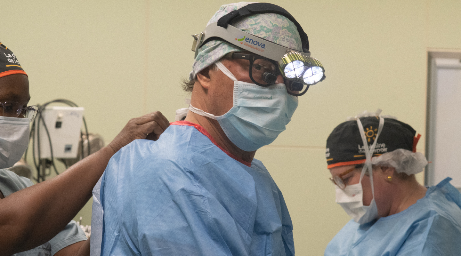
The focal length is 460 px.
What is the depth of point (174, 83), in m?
1.68
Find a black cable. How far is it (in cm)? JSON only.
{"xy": [32, 137], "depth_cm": 147.4}
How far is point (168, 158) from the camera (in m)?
0.71
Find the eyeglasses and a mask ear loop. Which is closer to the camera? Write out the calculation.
Eyeglasses: pixel (269, 73), depth ~ 78.4 cm
Mask ear loop: pixel (369, 151), depth ~ 124.5 cm
Depths: 78.4 < 124.5
Closer: eyeglasses
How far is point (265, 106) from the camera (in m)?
0.80
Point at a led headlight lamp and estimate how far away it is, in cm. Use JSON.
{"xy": [283, 55], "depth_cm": 77.9}
